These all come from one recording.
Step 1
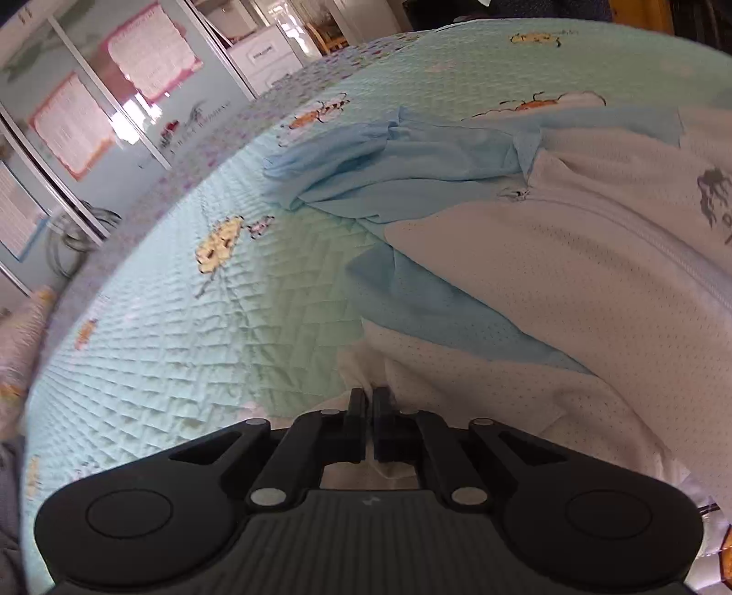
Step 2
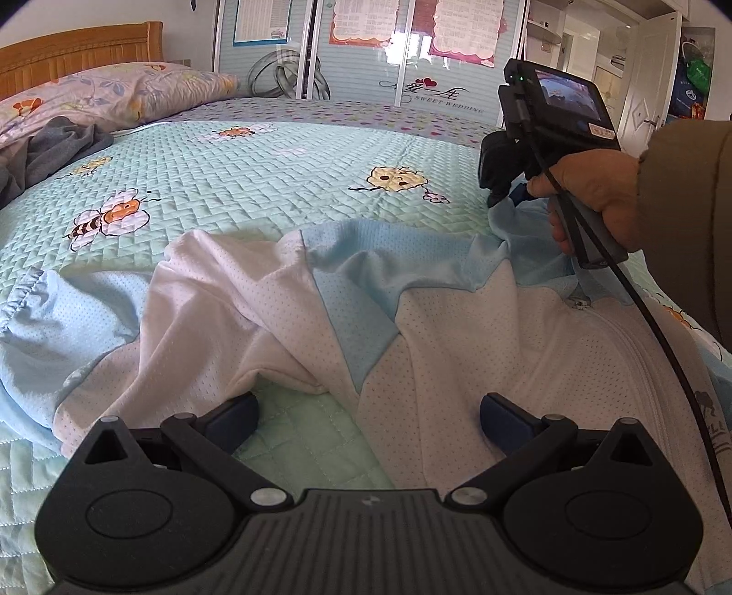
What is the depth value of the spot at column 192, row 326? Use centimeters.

14.2 centimetres from the camera.

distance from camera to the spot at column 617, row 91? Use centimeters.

Maybe 194.3 centimetres.

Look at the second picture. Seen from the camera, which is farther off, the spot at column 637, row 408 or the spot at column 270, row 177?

the spot at column 270, row 177

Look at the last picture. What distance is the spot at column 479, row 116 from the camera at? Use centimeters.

It's 190.5 centimetres away.

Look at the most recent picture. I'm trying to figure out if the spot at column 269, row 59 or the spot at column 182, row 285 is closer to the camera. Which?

The spot at column 182, row 285, I think.

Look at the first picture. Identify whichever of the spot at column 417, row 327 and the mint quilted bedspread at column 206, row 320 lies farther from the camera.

the mint quilted bedspread at column 206, row 320

